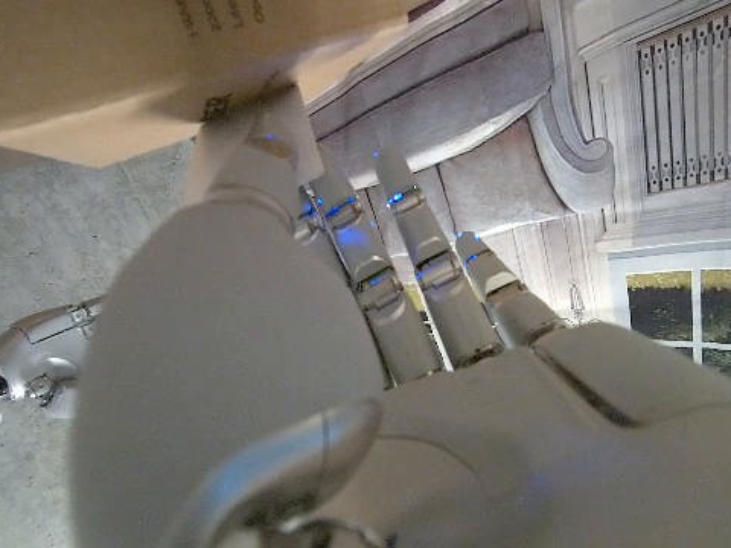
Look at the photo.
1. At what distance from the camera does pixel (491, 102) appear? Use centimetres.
Roughly 55.7 cm
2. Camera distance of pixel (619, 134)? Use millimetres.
Roughly 489 mm
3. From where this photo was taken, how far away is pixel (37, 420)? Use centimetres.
Roughly 68.3 cm
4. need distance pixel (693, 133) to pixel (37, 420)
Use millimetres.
Roughly 1199 mm
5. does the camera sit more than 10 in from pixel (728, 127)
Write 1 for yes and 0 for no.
1
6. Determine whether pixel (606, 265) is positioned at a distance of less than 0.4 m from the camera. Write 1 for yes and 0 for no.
0
